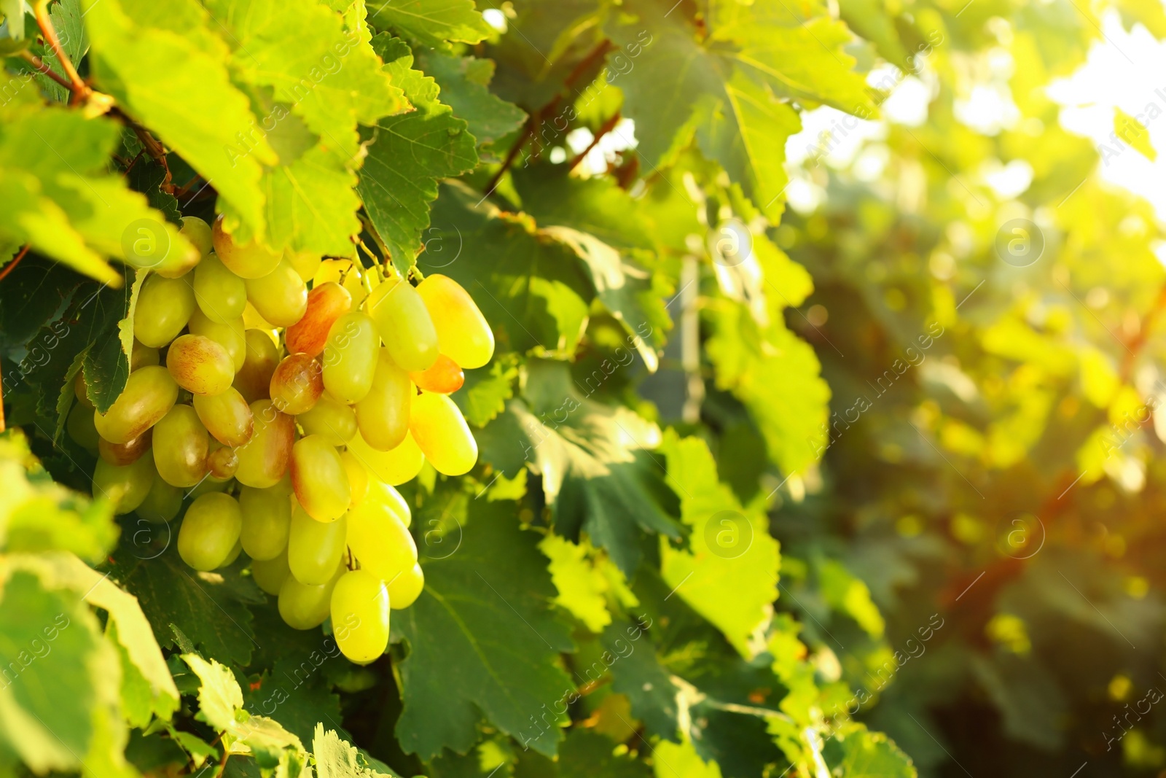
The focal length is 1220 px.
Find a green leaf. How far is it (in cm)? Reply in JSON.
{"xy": [482, 641], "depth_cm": 40.2}
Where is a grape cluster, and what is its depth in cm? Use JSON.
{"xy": [291, 423], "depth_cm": 31.5}
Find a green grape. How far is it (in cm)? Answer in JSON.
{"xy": [385, 406], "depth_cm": 30.9}
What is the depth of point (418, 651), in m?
0.390
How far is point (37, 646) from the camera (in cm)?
20.2
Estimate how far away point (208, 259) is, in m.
0.301
